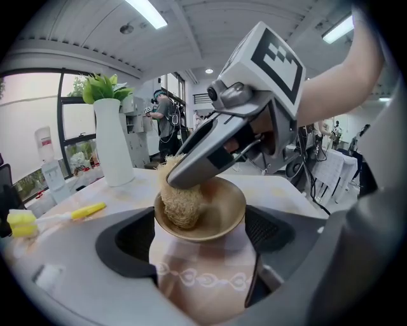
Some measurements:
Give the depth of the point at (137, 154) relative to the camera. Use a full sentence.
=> The distance from the camera to the point at (137, 154) is 212.3 centimetres.
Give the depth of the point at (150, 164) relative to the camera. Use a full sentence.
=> The distance from the camera to the point at (150, 164) is 246.4 centimetres.
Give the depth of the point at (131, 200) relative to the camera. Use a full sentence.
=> The distance from the camera to the point at (131, 200) is 16.6 centimetres.
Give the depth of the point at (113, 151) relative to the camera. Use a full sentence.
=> The distance from the camera to the point at (113, 151) is 20.0 centimetres.
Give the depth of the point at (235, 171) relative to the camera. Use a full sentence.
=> The distance from the camera to the point at (235, 171) is 214.8 centimetres.
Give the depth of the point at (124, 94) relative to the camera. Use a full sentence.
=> The distance from the camera to the point at (124, 94) is 20.2 centimetres.
